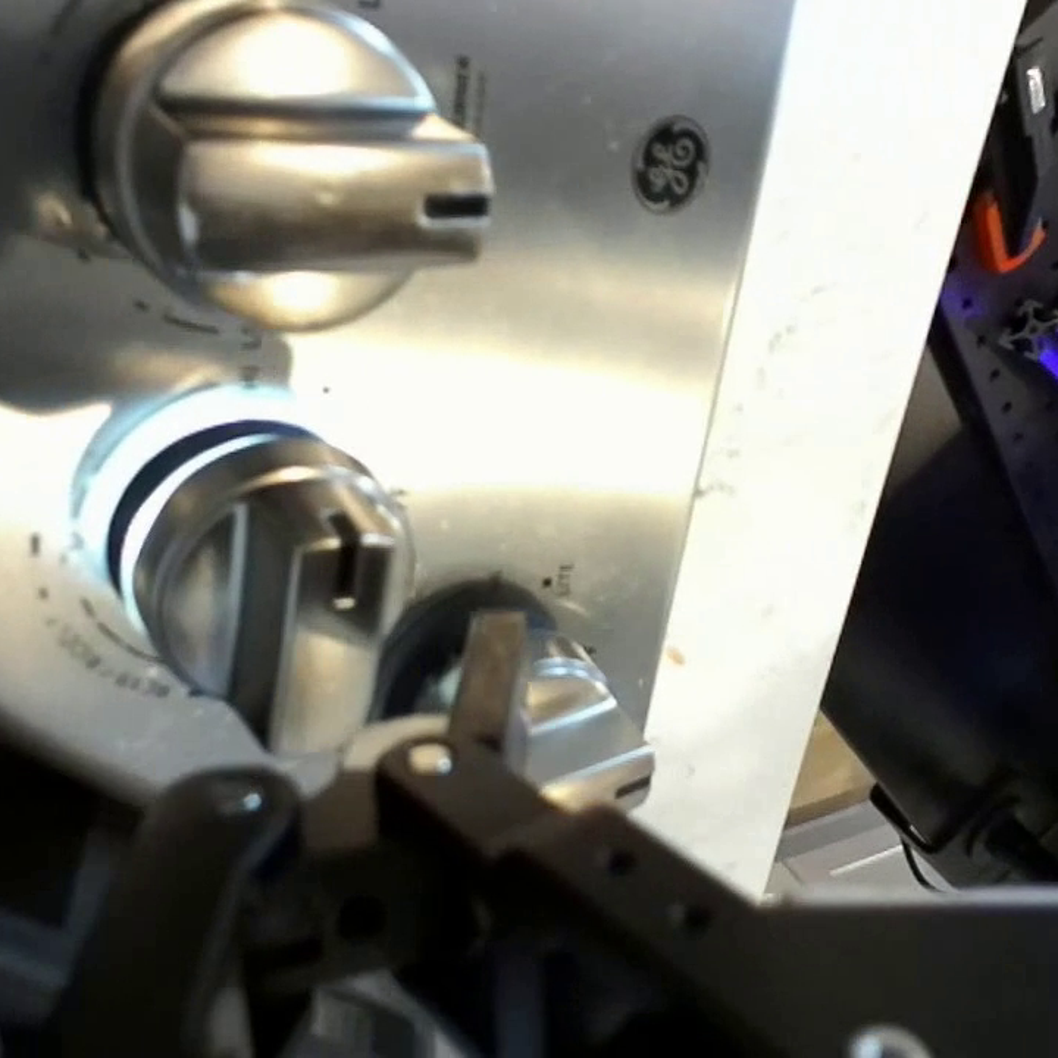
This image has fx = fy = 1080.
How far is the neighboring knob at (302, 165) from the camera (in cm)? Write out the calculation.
Actual size ≈ 4.9 cm
Opposite edges: (90, 165), (490, 165)
Size in the image = 490 - 90 = 400 px
Distance = focal length × actual size / size in the image = 1080 × 4.9 / 400 = 13.2 cm
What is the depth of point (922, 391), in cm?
51.2
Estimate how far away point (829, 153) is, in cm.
22.4
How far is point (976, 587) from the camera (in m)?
0.613
